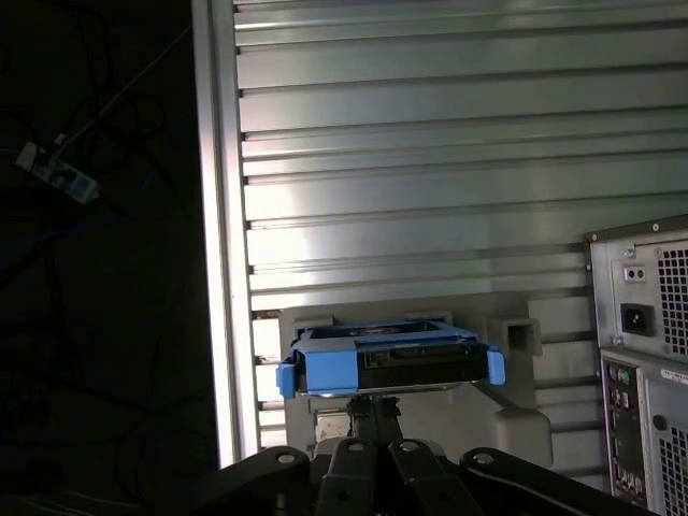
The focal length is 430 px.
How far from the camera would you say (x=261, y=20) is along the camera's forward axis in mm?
379

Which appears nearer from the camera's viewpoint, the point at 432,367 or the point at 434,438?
the point at 432,367

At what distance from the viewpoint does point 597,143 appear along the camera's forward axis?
0.38 metres

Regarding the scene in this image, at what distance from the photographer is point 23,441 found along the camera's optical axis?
1140 millimetres

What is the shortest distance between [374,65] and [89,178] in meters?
1.07

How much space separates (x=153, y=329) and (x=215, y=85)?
0.95 m

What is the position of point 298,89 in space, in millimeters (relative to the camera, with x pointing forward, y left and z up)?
(378, 41, 155)

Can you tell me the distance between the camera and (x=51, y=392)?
3.755 feet

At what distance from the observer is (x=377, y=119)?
37.8 centimetres

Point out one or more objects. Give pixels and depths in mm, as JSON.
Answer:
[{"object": "grey holder", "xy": [516, 419], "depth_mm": 230}, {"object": "disk", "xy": [414, 366], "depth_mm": 219}]

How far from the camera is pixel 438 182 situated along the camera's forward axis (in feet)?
1.24

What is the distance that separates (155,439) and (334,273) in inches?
41.29

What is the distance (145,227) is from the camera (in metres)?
1.17

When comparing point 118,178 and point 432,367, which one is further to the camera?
point 118,178

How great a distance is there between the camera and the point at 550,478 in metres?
0.10

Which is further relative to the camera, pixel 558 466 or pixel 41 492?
pixel 41 492

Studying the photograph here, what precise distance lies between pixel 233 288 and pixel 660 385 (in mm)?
334

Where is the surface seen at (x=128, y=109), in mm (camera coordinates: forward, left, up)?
(1187, 607, 434)
